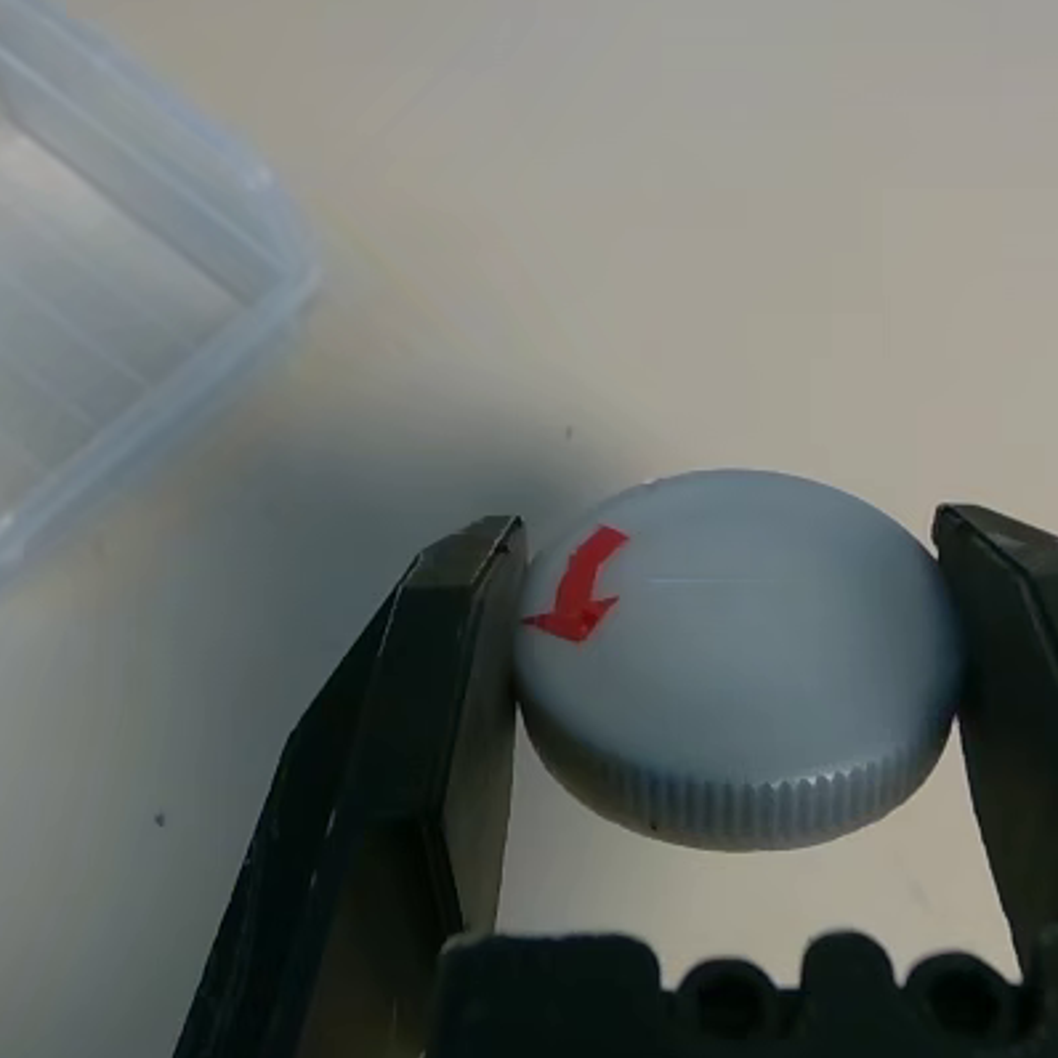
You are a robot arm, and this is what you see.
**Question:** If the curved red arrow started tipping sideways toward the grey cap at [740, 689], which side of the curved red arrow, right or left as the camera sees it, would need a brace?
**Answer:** right

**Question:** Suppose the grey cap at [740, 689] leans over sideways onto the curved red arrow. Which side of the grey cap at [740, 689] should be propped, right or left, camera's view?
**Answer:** left

